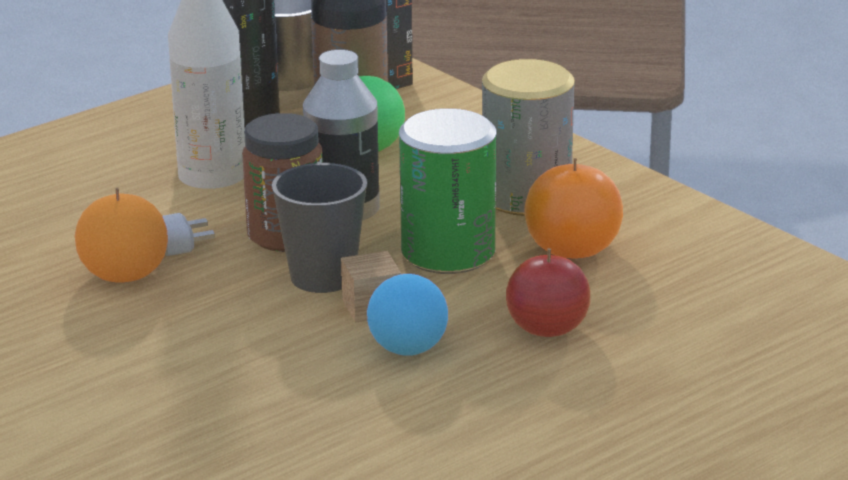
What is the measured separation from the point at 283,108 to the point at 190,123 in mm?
181

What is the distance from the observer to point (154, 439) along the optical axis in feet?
4.513

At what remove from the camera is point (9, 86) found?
13.109 feet

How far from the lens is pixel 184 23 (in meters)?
1.652

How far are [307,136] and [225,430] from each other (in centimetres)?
28.5

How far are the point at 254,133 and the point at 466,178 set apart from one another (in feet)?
0.566

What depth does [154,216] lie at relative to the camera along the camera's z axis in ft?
5.080

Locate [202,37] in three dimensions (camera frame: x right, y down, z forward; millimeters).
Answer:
(-179, -164, 1649)

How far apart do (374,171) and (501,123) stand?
4.37 inches

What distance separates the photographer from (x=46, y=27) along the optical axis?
4.265m

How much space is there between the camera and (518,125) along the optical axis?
5.307ft

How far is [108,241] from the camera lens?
1.528m

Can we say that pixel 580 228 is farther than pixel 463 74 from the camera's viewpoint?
No

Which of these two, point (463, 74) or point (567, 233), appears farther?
point (463, 74)

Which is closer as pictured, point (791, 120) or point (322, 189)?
point (322, 189)

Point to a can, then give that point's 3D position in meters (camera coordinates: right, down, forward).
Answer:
(447, 190), at (0.018, -0.037, 1.536)

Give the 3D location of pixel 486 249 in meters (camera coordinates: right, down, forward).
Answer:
(0.048, 0.007, 1.576)

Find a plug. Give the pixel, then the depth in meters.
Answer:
[184,233], 1.597 meters

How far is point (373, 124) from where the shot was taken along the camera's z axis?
5.342 feet
